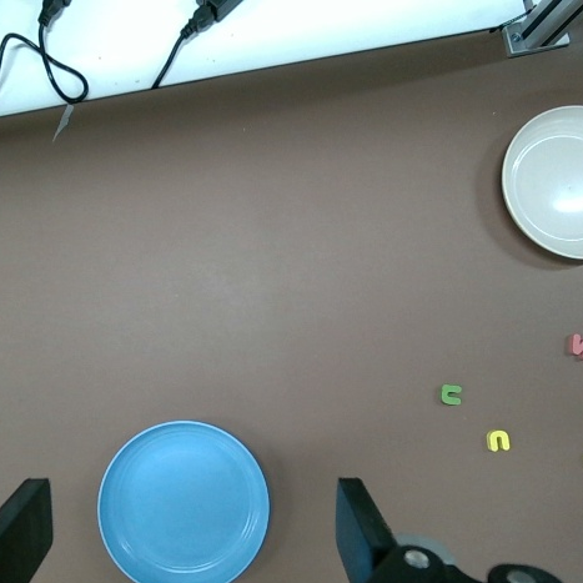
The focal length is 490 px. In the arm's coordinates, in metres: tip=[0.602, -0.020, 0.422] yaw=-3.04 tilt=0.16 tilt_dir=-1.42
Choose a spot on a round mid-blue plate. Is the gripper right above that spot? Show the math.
Round mid-blue plate: pixel (185, 498)
Where the gripper would land: (222, 382)
Error right in the image ≈ -0.046 m
Error up in the image ≈ -0.136 m
Image right, in the arm's axes = (cos(yaw), sin(yaw)) = (cos(-3.04), sin(-3.04)) = (-0.995, -0.101)
Image up, in the arm's axes = (-sin(yaw), cos(yaw)) = (0.101, -0.995)
Move = error right * image right + error up * image up = -0.046 * (-0.995, -0.101) + (-0.136) * (0.101, -0.995) = (0.032, 0.140) m
Target = tip + move = (0.602, -0.020) + (0.032, 0.140) = (0.634, 0.120) m
Length of the move = sqrt(0.032^2 + 0.140^2) = 0.144 m
Lined up (within 0.02 m)? 0.144 >= 0.02, so no
